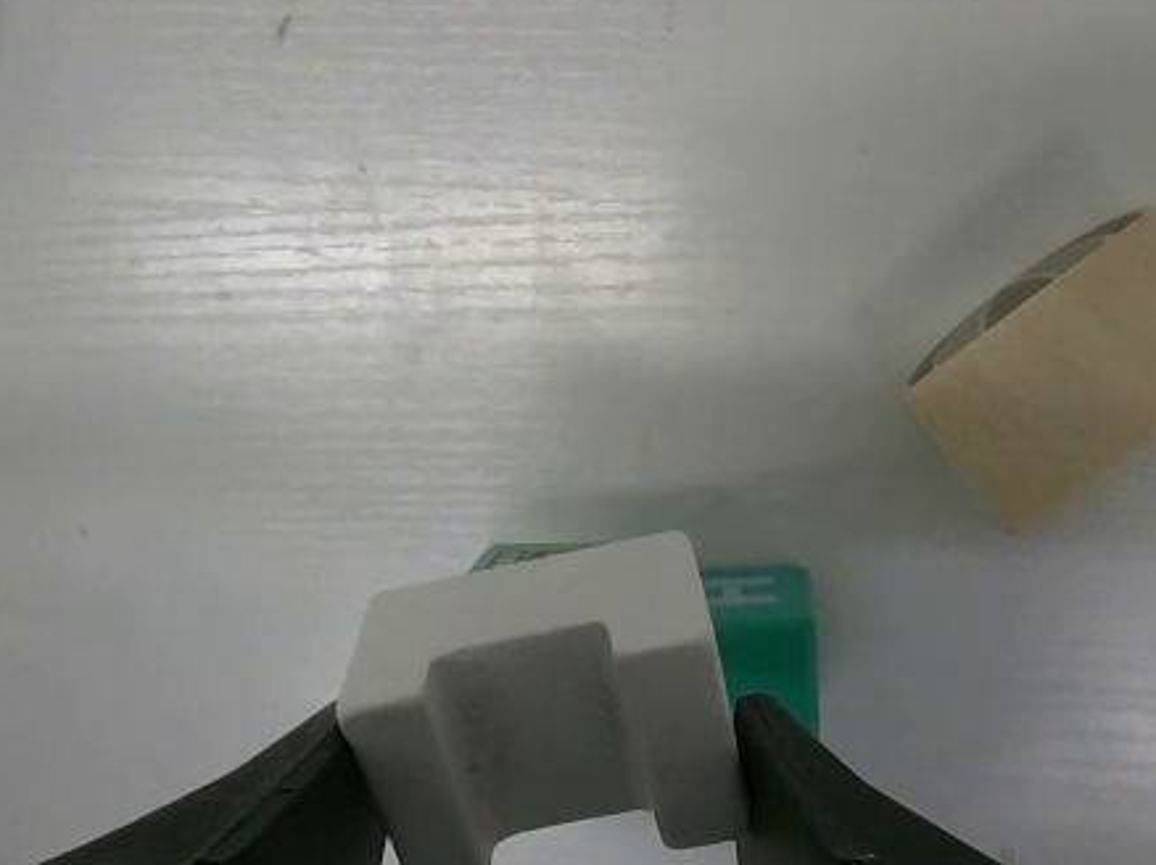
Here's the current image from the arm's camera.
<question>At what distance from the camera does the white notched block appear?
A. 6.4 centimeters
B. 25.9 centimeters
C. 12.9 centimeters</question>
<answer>C</answer>
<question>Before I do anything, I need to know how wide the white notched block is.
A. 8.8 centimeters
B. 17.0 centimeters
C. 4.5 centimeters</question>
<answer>C</answer>
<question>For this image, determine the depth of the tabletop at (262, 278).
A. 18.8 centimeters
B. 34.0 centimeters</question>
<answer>A</answer>
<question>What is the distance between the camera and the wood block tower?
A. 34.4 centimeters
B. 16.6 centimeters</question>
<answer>B</answer>
